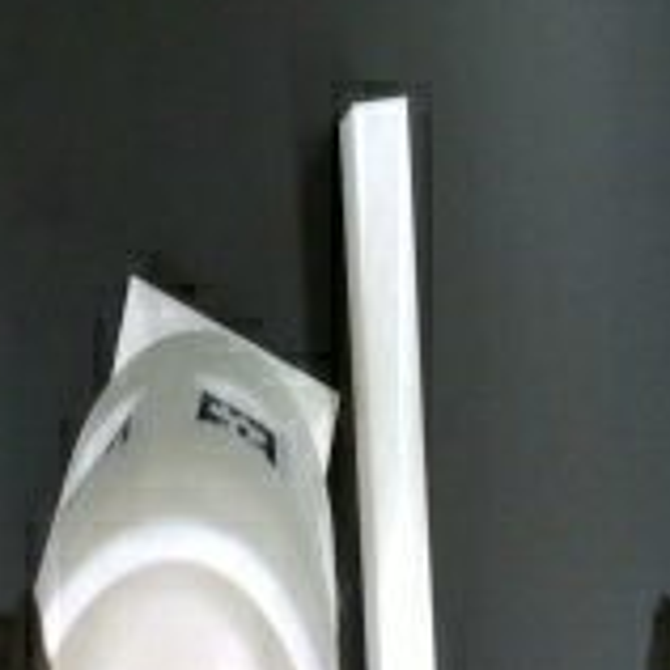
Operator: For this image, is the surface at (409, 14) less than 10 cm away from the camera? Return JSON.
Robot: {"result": false}
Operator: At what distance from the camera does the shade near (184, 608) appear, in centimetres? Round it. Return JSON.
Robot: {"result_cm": 13}
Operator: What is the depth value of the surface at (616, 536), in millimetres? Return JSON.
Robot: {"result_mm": 293}
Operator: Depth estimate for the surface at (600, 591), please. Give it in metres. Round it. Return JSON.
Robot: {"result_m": 0.29}
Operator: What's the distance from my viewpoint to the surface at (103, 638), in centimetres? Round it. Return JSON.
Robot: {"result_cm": 13}
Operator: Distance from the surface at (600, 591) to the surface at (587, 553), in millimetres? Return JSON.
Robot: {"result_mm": 11}
